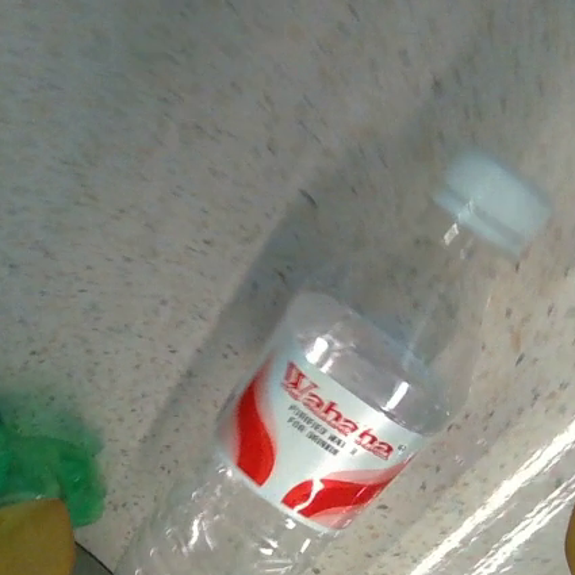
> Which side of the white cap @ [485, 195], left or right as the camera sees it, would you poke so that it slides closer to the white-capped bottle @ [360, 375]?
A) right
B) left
A
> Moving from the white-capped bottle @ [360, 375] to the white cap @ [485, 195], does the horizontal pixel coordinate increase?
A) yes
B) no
A
